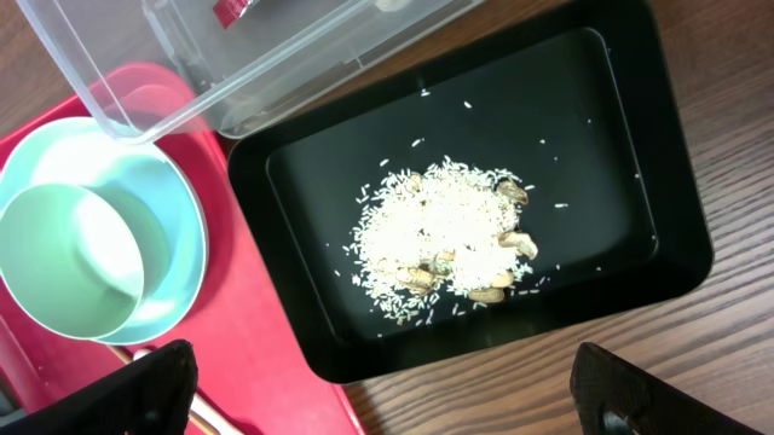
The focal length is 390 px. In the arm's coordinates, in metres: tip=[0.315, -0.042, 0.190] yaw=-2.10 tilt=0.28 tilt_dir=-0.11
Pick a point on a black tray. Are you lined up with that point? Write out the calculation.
Black tray: pixel (560, 80)
Spot straight below the gripper: (416, 219)
Gap right in the picture ≈ 0.094 m
Gap up in the picture ≈ 0.095 m
Picture right, in the arm's axes = (cos(yaw), sin(yaw)) = (cos(-2.10), sin(-2.10)) = (-0.505, -0.863)
Picture up, in the arm's axes = (-sin(yaw), cos(yaw)) = (0.863, -0.505)
Move = gap right · picture right + gap up · picture up = 0.094 · (-0.505, -0.863) + 0.095 · (0.863, -0.505) = (0.035, -0.129) m
Target = tip + move = (0.315, -0.042) + (0.035, -0.129) = (0.350, -0.171) m
Distance to move = √(0.035² + (-0.129)²) = 0.134 m
Lined up (within 0.02 m)? 0.134 ≥ 0.02, so no
